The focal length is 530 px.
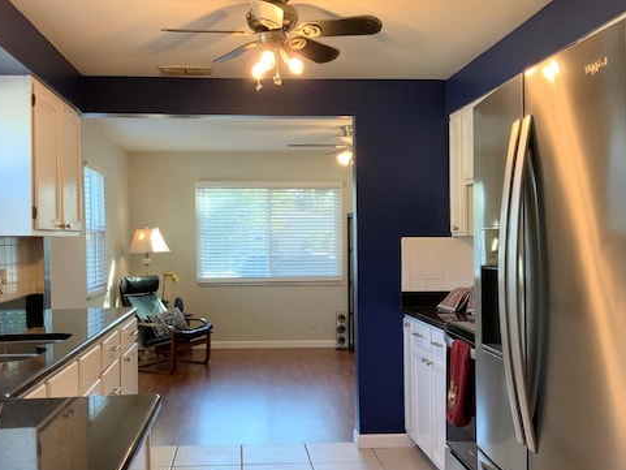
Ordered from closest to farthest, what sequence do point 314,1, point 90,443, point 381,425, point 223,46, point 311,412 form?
point 90,443 < point 314,1 < point 223,46 < point 381,425 < point 311,412

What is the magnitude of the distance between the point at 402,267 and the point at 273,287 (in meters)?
3.45

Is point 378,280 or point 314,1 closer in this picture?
point 314,1

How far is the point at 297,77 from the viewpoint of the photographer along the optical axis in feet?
11.2

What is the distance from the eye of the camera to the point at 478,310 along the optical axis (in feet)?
6.33

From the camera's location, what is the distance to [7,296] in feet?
9.37

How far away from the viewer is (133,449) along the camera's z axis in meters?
1.05

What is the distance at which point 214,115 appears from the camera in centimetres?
339

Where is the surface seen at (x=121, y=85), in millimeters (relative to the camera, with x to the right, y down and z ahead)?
(-1200, -937, 3291)

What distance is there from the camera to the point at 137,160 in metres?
6.60

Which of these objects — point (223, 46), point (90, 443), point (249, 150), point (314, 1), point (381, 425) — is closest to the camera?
point (90, 443)

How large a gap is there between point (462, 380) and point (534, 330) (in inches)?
37.5

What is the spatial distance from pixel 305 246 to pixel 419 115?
138 inches

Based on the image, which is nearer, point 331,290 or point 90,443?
point 90,443

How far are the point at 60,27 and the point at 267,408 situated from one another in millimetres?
3089

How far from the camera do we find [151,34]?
2.64 metres

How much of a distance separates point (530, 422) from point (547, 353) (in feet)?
0.69

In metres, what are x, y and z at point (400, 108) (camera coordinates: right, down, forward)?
(0.56, -0.82, 3.56)

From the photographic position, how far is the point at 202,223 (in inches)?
263

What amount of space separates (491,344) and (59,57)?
2.58 m

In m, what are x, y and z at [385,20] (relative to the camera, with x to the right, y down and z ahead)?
(0.34, -1.02, 2.59)

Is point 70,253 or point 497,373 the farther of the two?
point 70,253

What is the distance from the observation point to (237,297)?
670cm
